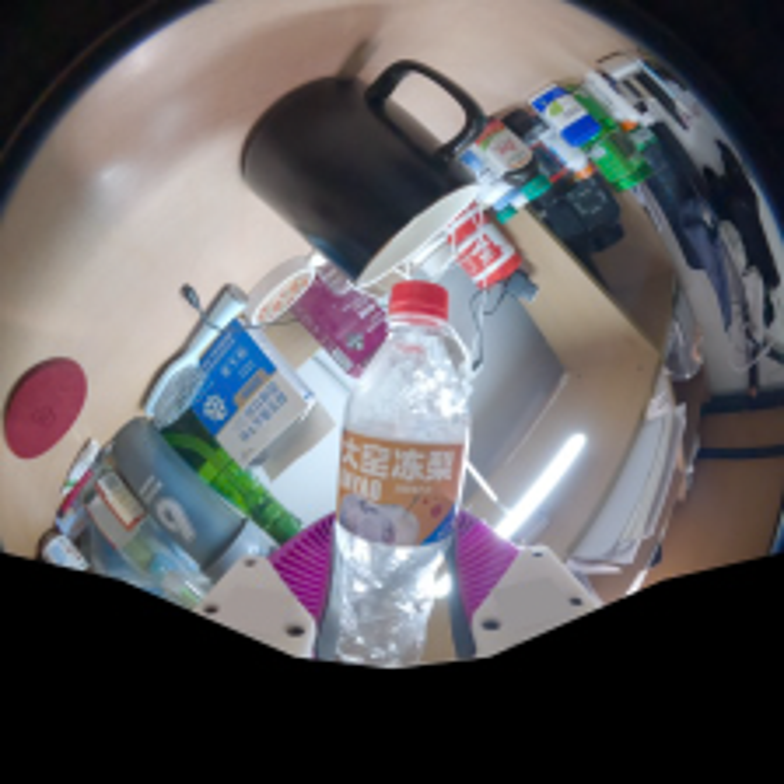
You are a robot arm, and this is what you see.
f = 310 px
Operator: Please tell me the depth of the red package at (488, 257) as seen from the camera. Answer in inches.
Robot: 18.2
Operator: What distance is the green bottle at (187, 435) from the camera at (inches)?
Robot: 12.7
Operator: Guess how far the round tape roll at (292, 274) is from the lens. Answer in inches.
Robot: 11.3
